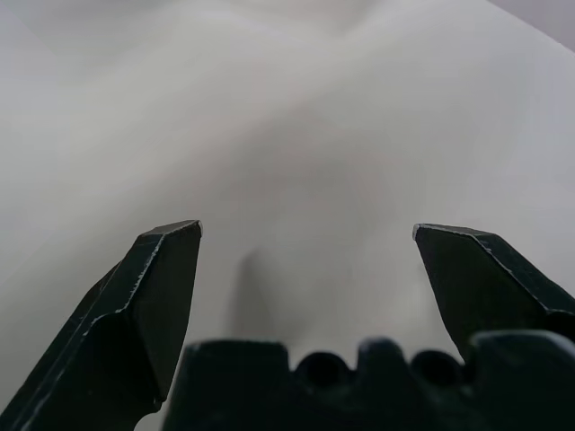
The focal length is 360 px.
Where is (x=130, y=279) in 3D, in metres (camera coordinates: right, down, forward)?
(-0.027, 0.011, 0.062)

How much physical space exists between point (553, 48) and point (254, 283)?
22.9 cm

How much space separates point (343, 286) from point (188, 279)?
5.9cm

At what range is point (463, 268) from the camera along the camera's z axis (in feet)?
0.25

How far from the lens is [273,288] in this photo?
0.412 ft

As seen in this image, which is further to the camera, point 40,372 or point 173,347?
point 173,347

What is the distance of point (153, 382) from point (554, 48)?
27.1 centimetres

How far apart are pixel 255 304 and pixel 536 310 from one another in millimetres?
84

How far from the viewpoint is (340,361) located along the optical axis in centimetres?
5.8

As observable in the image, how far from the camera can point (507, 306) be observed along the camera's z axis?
0.06 m

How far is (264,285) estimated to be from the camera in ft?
0.41

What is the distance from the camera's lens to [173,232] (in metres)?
0.08

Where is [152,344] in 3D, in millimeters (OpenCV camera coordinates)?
(-23, 23, 62)

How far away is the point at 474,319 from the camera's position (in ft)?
0.24

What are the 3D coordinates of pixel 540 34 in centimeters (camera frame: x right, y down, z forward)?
(15.8, -11.0, 21.5)

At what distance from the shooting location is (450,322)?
3.26 inches

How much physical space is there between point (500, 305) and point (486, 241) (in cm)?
1.3

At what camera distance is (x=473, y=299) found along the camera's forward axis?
0.07 meters

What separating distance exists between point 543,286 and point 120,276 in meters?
0.07
